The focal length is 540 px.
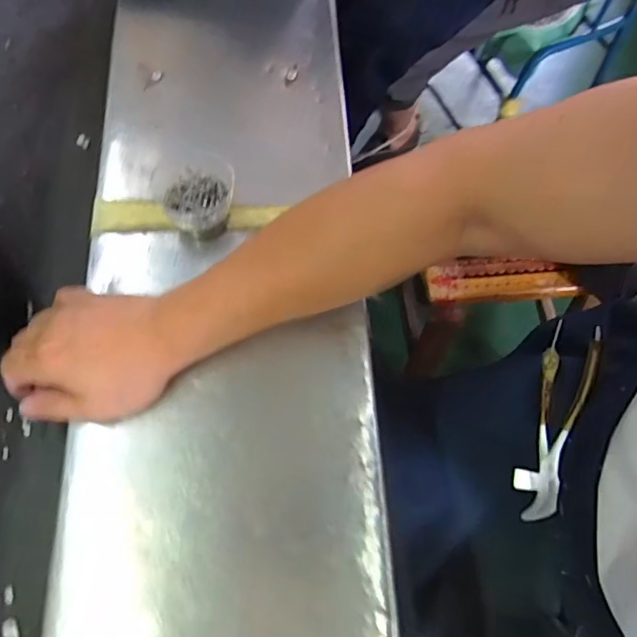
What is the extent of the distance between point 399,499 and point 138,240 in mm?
366

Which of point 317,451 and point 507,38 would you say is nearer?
point 317,451

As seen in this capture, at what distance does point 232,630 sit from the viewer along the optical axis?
34.9 cm

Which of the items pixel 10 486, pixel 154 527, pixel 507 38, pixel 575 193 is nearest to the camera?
pixel 575 193

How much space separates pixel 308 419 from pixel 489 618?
0.315 metres

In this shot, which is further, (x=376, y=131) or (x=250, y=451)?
(x=376, y=131)

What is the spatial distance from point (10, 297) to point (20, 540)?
0.182 meters

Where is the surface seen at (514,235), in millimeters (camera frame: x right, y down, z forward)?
(117, -50, 322)

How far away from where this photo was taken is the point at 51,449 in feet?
1.378

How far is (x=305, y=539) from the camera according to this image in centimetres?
37.1

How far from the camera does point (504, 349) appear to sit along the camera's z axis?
1199 millimetres

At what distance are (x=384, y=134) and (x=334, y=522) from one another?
3.467ft

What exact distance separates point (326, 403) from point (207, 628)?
0.549ft

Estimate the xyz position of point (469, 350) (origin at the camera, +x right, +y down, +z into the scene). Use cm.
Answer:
(33.5, 7.1, 119.9)

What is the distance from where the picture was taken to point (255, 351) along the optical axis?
0.414 m

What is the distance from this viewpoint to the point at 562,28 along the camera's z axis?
1090 mm

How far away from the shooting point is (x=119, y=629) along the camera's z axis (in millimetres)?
344

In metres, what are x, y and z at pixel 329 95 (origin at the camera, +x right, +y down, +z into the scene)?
(0.011, -0.219, 0.530)

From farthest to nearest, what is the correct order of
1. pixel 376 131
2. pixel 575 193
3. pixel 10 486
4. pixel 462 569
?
pixel 376 131
pixel 462 569
pixel 10 486
pixel 575 193

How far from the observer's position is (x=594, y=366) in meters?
0.523

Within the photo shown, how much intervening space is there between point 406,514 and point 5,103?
57.5cm

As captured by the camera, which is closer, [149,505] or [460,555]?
[149,505]

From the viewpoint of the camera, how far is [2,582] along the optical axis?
0.385 metres
